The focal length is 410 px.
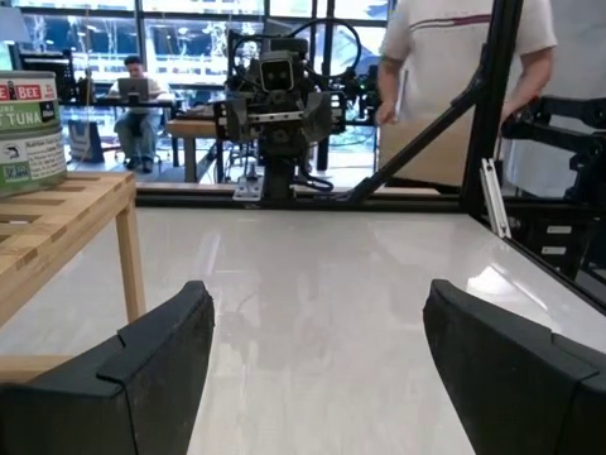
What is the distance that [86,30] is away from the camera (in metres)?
3.202

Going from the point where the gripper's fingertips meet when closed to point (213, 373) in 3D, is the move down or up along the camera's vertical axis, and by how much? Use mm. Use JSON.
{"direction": "down", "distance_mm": 104}

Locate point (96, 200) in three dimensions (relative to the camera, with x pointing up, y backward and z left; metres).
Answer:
(0.016, -0.232, 0.121)

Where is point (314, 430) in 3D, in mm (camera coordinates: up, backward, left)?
(-148, -296, -8)

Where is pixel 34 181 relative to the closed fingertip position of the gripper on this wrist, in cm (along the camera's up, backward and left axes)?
(4.9, -13.4, 17.1)

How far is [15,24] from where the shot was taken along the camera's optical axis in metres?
3.169

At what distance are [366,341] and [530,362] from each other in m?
0.339

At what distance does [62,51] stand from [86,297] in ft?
11.893

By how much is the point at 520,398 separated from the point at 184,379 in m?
0.062

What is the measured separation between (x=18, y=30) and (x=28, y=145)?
3959 millimetres

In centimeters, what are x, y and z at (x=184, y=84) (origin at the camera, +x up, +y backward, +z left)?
(117.8, -331.7, 97.5)

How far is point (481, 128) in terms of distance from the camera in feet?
2.463

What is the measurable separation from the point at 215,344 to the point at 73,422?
13.69 inches

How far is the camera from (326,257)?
0.552 meters

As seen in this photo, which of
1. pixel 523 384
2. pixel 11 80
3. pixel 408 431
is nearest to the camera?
pixel 523 384

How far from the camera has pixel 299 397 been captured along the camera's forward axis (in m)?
0.325

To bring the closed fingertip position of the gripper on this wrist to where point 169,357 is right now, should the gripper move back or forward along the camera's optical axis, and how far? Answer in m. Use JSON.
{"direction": "back", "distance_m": 0.038}

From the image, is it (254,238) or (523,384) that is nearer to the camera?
(523,384)

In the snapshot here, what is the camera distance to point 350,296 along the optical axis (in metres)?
0.468

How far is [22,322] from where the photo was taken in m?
0.385

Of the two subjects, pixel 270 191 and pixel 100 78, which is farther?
pixel 100 78

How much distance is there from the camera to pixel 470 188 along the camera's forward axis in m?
0.785

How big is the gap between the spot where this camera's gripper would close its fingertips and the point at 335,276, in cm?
40.4

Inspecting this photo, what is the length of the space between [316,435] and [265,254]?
0.289 meters

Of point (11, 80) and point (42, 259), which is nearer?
point (42, 259)

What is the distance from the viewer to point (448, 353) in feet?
0.307

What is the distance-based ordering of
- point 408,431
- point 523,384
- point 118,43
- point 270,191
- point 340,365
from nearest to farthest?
point 523,384
point 408,431
point 340,365
point 270,191
point 118,43
